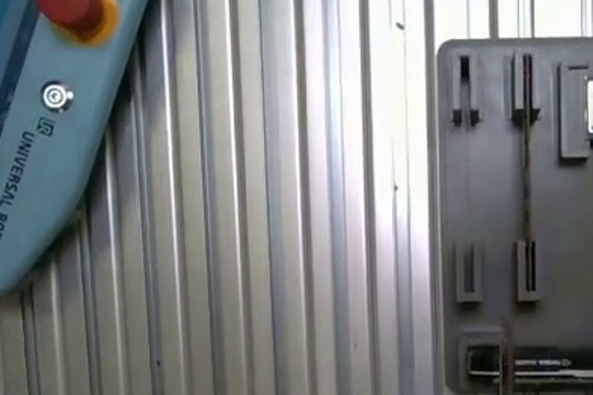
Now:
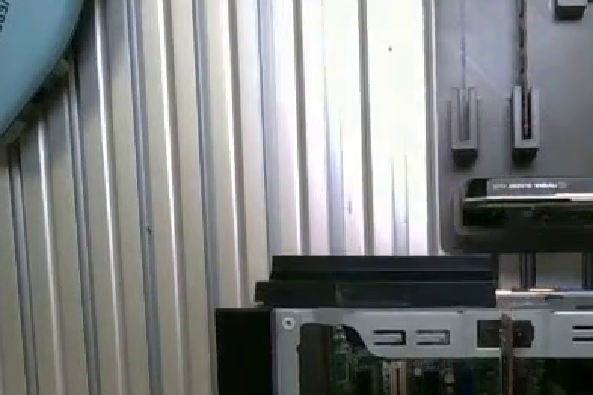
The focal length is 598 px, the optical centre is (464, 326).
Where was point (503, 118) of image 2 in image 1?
[507, 265]
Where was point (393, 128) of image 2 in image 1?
[398, 270]
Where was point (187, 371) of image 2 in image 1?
out of view
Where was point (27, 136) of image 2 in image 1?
[40, 280]
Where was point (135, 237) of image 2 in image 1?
[145, 374]
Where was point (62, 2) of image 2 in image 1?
[75, 162]
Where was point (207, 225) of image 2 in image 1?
[215, 362]
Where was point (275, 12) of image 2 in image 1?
[282, 156]
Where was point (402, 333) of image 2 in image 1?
out of view
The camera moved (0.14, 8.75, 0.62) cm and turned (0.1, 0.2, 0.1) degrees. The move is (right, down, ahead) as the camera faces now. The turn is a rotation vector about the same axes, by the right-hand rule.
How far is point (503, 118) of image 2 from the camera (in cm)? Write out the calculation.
In image 1: (507, 265)
Lens distortion: small
Corrected for the turn = (507, 265) rotated by (-0.1, -0.2, -0.1) degrees = (505, 266)
Parallax in y = 266 - 118 = 148 px
Pixels from centre = 266 - 326 = -60 px
Depth = (focal length * move down - pixels from centre * move ahead) / parallax = (598 * 8.75 - (-60) * 0.62) / 148 = (5232.5 - (-37.2)) / 148 = 5269.7 / 148 = 35.6 cm
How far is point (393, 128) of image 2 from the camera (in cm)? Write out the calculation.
In image 1: (398, 270)
Lens distortion: small
Corrected for the turn = (398, 270) rotated by (-0.1, -0.2, -0.1) degrees = (396, 271)
Parallax in y = 271 - 128 = 143 px
Pixels from centre = 271 - 326 = -55 px
Depth = (focal length * move down - pixels from centre * move ahead) / parallax = (598 * 8.75 - (-55) * 0.62) / 143 = (5232.5 - (-34.1)) / 143 = 5266.6 / 143 = 36.8 cm
